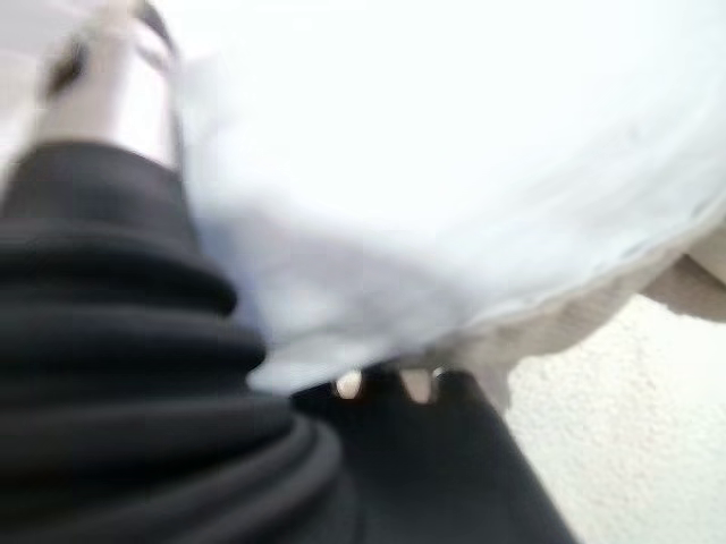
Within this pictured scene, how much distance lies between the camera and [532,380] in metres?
0.254

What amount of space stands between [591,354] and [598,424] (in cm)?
5.2

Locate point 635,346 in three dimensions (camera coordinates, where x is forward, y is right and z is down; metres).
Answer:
(0.262, 0.238, 0.054)

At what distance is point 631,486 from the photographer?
245 millimetres

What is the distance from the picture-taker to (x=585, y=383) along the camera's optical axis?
257mm

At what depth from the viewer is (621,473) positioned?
0.247 meters

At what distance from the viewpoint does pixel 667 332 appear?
26.6cm

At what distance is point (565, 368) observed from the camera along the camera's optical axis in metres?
0.256

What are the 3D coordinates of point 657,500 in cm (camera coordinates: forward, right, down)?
(24.3, 24.3, 16.7)

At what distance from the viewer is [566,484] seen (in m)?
0.245

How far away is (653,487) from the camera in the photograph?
0.804ft

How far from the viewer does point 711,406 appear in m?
0.257

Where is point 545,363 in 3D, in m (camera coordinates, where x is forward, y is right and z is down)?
(0.256, 0.161, 0.065)
